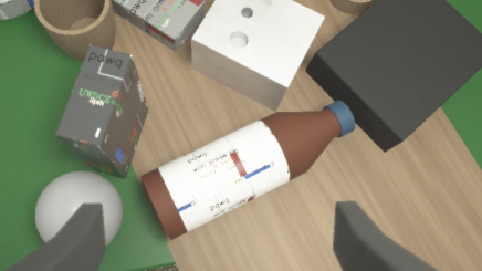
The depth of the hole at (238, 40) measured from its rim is 1.1 cm.
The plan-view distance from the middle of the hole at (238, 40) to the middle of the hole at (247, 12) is 2.7 cm.
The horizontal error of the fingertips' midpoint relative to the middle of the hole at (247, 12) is 19.7 cm.
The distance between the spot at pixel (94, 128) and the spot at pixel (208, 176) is 10.0 cm.
